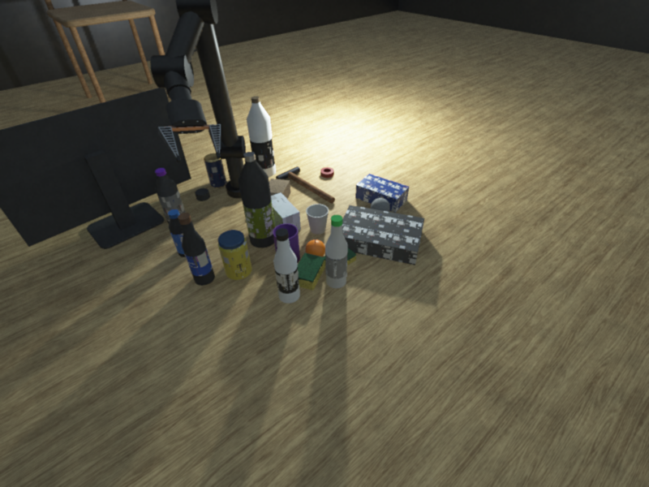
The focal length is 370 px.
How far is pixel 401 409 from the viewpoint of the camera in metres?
0.795

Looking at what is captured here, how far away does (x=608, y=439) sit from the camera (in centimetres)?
74.3

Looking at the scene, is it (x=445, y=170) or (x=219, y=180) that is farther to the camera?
(x=445, y=170)

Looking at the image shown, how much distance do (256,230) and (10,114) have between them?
1.929m

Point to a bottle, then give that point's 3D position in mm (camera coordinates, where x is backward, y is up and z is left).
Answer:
(195, 252), at (-991, -23, 346)

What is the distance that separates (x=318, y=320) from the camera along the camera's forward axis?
0.975m

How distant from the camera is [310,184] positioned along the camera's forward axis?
1427mm

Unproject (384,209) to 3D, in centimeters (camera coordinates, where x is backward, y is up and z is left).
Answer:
(-126.2, 11.8, -20.4)

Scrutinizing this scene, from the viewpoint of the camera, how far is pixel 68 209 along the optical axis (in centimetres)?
113.5

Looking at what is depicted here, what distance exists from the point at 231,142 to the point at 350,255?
0.575m

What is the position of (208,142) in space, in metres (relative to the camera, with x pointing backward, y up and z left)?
(-1.769, 0.485, 0.559)

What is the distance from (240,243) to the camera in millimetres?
1011

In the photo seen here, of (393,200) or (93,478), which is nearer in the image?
(93,478)

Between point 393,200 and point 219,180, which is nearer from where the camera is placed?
point 393,200

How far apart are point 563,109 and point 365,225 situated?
5.173ft

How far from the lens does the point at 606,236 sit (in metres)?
1.209

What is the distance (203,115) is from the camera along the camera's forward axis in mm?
952

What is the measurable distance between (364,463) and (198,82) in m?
2.447
